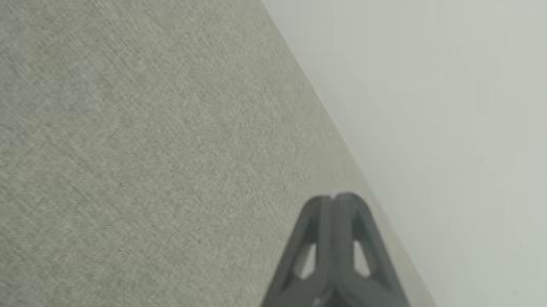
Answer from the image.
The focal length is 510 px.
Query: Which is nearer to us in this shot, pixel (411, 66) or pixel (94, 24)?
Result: pixel (94, 24)
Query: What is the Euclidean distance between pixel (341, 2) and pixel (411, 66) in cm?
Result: 11.1 cm
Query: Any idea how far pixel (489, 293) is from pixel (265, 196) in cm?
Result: 64.0 cm
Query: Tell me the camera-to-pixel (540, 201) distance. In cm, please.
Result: 66.9 cm
